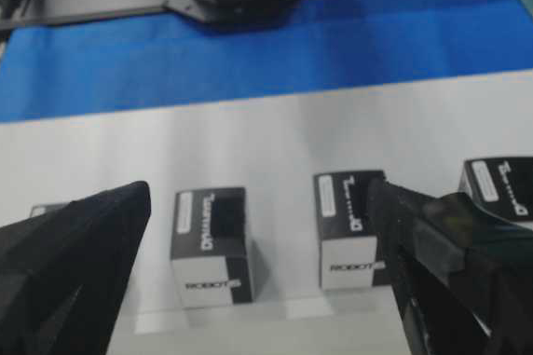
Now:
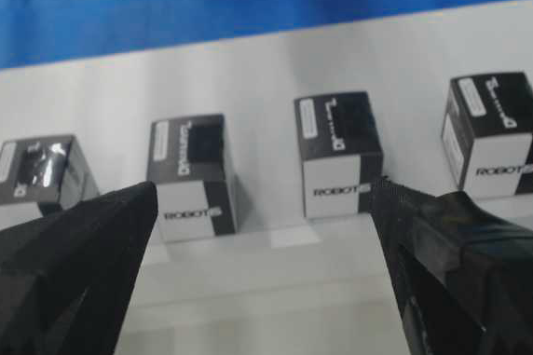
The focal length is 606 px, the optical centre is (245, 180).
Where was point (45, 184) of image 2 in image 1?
hidden
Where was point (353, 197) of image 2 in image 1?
[368, 273]
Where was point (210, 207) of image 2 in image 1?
[230, 279]
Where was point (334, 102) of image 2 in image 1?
[351, 181]
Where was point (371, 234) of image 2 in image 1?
[384, 308]
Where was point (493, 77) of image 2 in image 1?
[505, 161]
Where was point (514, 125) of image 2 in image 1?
[526, 213]
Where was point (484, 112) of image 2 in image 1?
[496, 197]
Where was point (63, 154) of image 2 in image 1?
hidden
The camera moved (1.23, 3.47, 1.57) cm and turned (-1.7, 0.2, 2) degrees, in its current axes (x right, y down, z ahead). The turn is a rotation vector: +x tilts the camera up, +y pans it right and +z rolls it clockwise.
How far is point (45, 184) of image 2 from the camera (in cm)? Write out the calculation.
Same point in image 1: hidden, so can't triangulate
Depth by eye ≈ 36.3 cm
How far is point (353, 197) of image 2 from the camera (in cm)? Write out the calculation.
Same point in image 1: (368, 273)
Lens distortion: small
With the camera's turn undone = (368, 273) rotated by (1.7, -0.2, -2) degrees = (368, 250)
Disparity in y = 250 − 197 = 53 px
Pixels from centre = 250 − 180 = 70 px
Depth = (focal length × move down − pixels from centre × move ahead) ÷ disparity = (606 × 3.47 − 70 × 1.57) ÷ 53 = (2102.82 − 109.9) ÷ 53 = 1992.92 ÷ 53 = 37.6 cm
